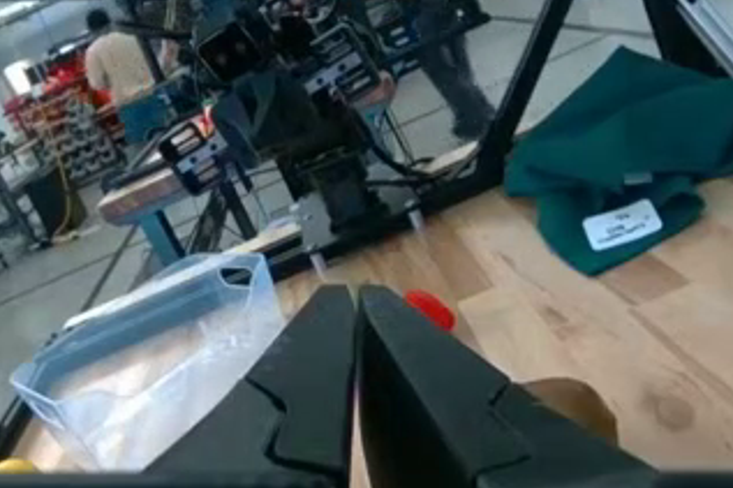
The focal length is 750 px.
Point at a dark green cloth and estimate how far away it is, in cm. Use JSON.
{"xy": [648, 132], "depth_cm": 59.2}
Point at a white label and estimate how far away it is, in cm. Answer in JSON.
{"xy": [611, 230], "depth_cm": 55.8}
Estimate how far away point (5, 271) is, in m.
5.443
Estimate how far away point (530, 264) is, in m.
0.581
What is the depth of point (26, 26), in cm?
520.5
